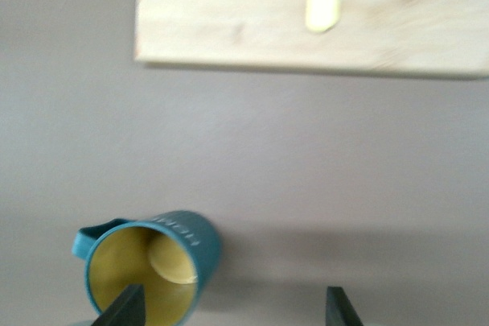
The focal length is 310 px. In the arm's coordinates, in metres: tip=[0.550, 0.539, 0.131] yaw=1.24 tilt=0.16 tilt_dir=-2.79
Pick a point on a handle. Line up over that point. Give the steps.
Handle: at (88, 235)
Where the gripper would land: (261, 242)
Offset right in the picture ≈ -0.148 m
Offset up in the picture ≈ 0.014 m
Picture right, in the arm's axes = (cos(yaw), sin(yaw)) = (cos(1.24), sin(1.24)) = (0.325, 0.946)
Picture up, in the arm's axes = (-sin(yaw), cos(yaw)) = (-0.946, 0.325)
Move = offset right × picture right + offset up × picture up = -0.148 × (0.325, 0.946) + 0.014 × (-0.946, 0.325) = (-0.061, -0.135) m
Goal = tip + move = (0.550, 0.539) + (-0.061, -0.135) = (0.489, 0.404) m
Length of the move = √((-0.061)² + (-0.135)²) = 0.148 m
Already lined up (within 0.02 m)? 0.148 ≥ 0.02, so no
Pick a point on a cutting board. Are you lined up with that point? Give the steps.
Cutting board: at (403, 30)
Where the gripper would land: (261, 242)
Offset right in the picture ≈ 0.134 m
Offset up in the picture ≈ 0.195 m
Picture right, in the arm's axes = (cos(yaw), sin(yaw)) = (cos(1.24), sin(1.24)) = (0.325, 0.946)
Picture up, in the arm's axes = (-sin(yaw), cos(yaw)) = (-0.946, 0.325)
Move = offset right × picture right + offset up × picture up = 0.134 × (0.325, 0.946) + 0.195 × (-0.946, 0.325) = (-0.141, 0.190) m
Goal = tip + move = (0.550, 0.539) + (-0.141, 0.190) = (0.409, 0.729) m
Length of the move = √((-0.141)² + 0.190²) = 0.237 m
Lined up (within 0.02 m)? 0.237 ≥ 0.02, so no
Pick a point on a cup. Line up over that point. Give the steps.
Cup: at (166, 253)
Where the gripper would land: (261, 242)
Offset right in the picture ≈ -0.093 m
Offset up in the picture ≈ -0.011 m
Picture right, in the arm's axes = (cos(yaw), sin(yaw)) = (cos(1.24), sin(1.24)) = (0.325, 0.946)
Picture up, in the arm's axes = (-sin(yaw), cos(yaw)) = (-0.946, 0.325)
Move = offset right × picture right + offset up × picture up = -0.093 × (0.325, 0.946) + (-0.011) × (-0.946, 0.325) = (-0.020, -0.092) m
Goal = tip + move = (0.550, 0.539) + (-0.020, -0.092) = (0.530, 0.447) m
Length of the move = √((-0.020)² + (-0.092)²) = 0.094 m
Already lined up (within 0.02 m)? 0.094 ≥ 0.02, so no
